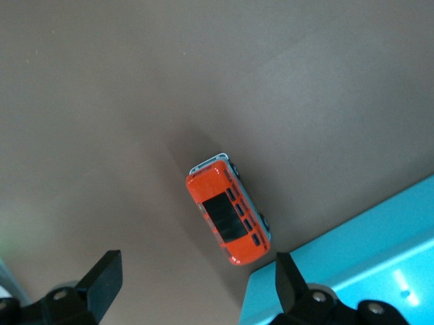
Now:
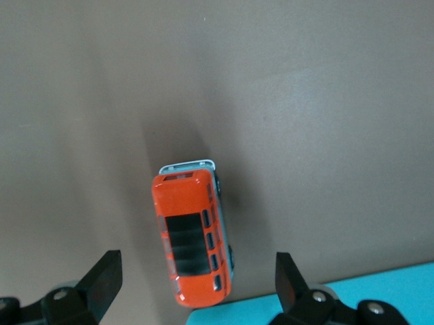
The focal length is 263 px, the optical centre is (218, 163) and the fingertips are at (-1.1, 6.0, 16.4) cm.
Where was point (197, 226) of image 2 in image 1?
[226, 202]
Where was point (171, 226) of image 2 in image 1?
[208, 208]
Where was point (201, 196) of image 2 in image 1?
[222, 179]
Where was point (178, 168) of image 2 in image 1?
[201, 167]
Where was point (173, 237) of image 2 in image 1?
[212, 216]
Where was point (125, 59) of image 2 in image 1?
[139, 103]
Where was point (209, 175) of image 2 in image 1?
[223, 163]
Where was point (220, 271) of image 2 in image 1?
[254, 230]
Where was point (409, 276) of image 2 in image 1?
[417, 191]
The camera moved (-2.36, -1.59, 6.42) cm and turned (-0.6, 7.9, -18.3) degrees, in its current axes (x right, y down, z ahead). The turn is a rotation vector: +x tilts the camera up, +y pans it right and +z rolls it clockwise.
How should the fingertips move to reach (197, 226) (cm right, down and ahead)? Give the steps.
Same point in image 1: (226, 202)
Lens distortion: small
Without the rotation = (226, 202) rotated by (0.6, -7.9, 18.3) degrees = (178, 194)
Disparity in y = 194 - 226 = -32 px
Pixels from centre = 194 - 163 = 31 px
Depth = (focal length * move down - pixels from centre * move ahead) / disparity = (263 * (-1.59) - 31 * 6.42) / (-32) = (-418.17 - 199.02) / (-32) = -617.19 / (-32) = 19.3 cm
Right of the camera = (x - centre x) * depth / focal length = (197 - 218) * 19.3 / 263 = -1.5 cm
Down from the camera = (y - centre y) * depth / focal length = (226 - 163) * 19.3 / 263 = 4.6 cm
From the fingertips = (right, down, depth) - fingertips = (-1.5, 4.6, 19.3) - (-1.1, 6.0, 16.4) = (-0.4, -1.4, 2.9) cm
Would the fingertips close on that exact spot? no
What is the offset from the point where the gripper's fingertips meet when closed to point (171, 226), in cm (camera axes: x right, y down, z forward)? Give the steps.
Same point in image 1: (208, 208)
Lens distortion: small
Without the rotation = (208, 208) rotated by (0.6, -7.9, 18.3) degrees = (158, 195)
Disparity in y = 195 - 226 = -31 px
Pixels from centre = 195 - 163 = 32 px
Depth = (focal length * move down - pixels from centre * move ahead) / disparity = (263 * (-1.59) - 32 * 6.42) / (-31) = (-418.17 - 205.44) / (-31) = -623.61 / (-31) = 20.1 cm
Right of the camera = (x - centre x) * depth / focal length = (171 - 218) * 20.1 / 263 = -3.6 cm
Down from the camera = (y - centre y) * depth / focal length = (226 - 163) * 20.1 / 263 = 4.8 cm
From the fingertips = (right, down, depth) - fingertips = (-3.6, 4.8, 20.1) - (-1.1, 6.0, 16.4) = (-2.5, -1.2, 3.7) cm
Would the fingertips close on that exact spot? no
